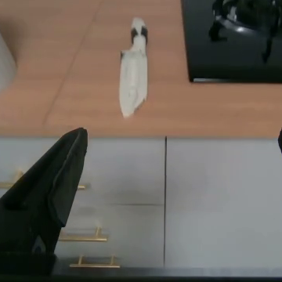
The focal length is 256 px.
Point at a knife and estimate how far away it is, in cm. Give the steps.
Position in the image: (133, 70)
Endpoints: (121, 67), (147, 67)
Apparent size = 147 − 121 = 26 px
Real size ≈ 4.2 cm
Distance from the camera = focal length × real size / apparent size = 256 × 4.2 / 26 = 41.4 cm
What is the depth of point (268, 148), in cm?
37.4
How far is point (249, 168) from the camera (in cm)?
41.4
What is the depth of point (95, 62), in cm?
42.7
